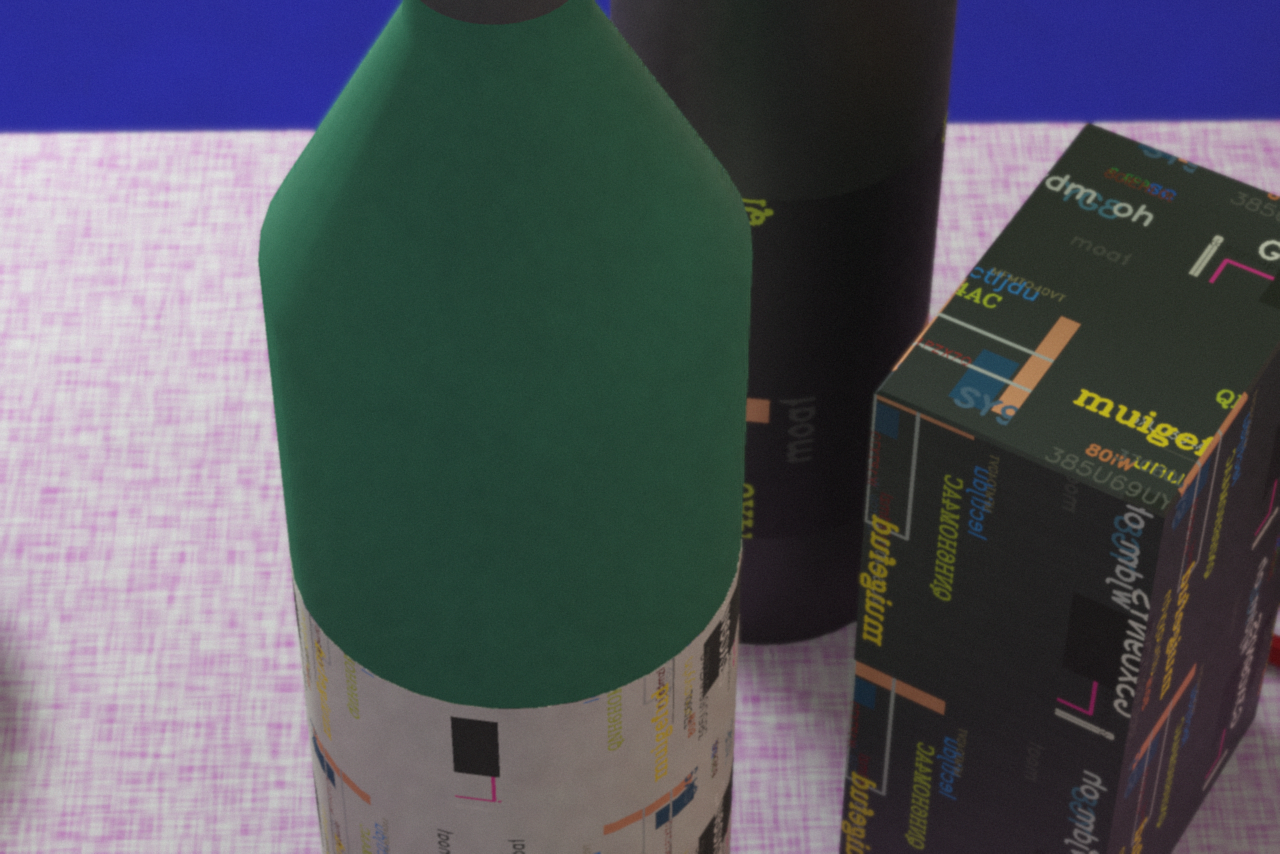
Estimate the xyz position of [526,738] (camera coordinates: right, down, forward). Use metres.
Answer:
(-0.021, 0.058, 0.635)

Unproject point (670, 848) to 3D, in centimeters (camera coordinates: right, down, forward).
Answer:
(0.6, 8.5, 68.1)

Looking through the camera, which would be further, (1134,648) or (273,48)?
(273,48)

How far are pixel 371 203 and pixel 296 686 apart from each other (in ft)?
0.932

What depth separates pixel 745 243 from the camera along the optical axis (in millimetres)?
599

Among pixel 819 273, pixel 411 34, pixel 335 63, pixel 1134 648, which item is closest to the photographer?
pixel 411 34

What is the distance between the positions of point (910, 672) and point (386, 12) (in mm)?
1319

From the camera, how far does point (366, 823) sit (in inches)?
26.53

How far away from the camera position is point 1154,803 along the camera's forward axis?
754mm

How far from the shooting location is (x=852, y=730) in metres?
0.749

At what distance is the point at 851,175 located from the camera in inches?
28.73

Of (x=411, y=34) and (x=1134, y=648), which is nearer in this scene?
(x=411, y=34)

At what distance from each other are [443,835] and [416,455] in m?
0.109

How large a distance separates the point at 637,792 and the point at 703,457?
0.085 m

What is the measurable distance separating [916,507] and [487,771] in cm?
10.8

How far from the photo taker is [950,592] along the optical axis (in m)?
0.700

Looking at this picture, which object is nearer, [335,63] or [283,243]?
[283,243]

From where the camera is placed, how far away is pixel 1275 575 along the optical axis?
77.4 centimetres

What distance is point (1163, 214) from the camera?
707mm

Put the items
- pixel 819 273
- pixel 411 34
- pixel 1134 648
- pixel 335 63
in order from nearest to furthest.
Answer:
1. pixel 411 34
2. pixel 1134 648
3. pixel 819 273
4. pixel 335 63

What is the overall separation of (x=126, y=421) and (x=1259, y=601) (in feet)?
1.001

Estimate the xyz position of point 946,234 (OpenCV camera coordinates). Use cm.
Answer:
(8.5, -5.4, 94.3)

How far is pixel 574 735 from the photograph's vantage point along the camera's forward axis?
0.637 meters
